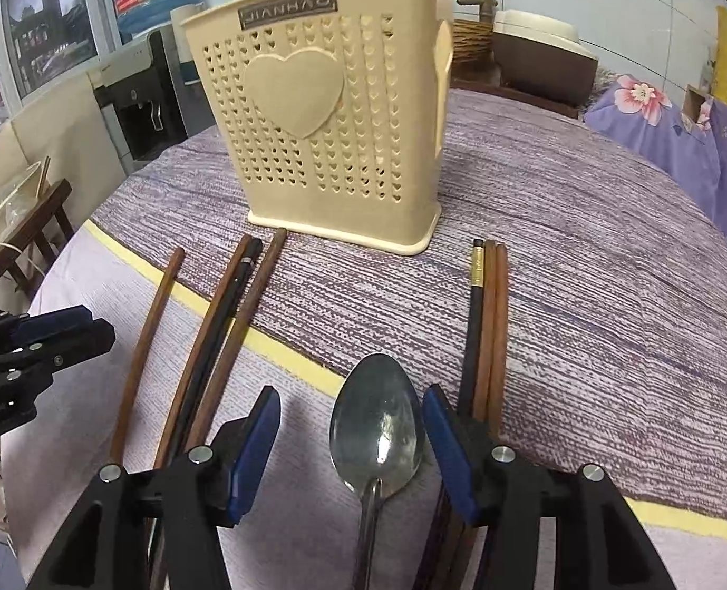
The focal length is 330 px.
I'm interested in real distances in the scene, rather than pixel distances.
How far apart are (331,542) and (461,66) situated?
86.3cm

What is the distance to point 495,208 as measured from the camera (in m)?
0.221

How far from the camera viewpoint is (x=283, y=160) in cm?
17.6

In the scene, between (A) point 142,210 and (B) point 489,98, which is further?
(B) point 489,98

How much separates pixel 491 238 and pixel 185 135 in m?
0.910

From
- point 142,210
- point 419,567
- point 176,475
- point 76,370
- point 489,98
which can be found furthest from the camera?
point 489,98

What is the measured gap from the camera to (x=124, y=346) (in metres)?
0.159

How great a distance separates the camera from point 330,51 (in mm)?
113

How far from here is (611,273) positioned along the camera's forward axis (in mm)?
172

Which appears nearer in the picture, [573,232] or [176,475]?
[176,475]

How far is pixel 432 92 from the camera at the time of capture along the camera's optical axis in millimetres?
123

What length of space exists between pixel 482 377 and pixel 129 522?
0.138 meters

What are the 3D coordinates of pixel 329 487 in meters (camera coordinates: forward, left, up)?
(0.110, 0.013, -0.075)

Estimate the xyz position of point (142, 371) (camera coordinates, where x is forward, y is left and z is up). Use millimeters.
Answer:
(148, 125, -42)

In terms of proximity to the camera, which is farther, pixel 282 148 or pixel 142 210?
pixel 142 210

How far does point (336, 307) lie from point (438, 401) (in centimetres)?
8.1

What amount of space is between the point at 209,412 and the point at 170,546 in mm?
95

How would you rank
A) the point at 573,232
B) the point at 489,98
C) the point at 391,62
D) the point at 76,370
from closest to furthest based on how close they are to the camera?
the point at 391,62
the point at 76,370
the point at 573,232
the point at 489,98

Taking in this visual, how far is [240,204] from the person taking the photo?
247mm

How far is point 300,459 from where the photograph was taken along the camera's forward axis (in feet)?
0.387

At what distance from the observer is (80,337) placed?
0.111 meters

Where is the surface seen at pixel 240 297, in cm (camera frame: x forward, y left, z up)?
(17.6, 7.0, -0.1)

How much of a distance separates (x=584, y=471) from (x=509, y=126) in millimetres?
399
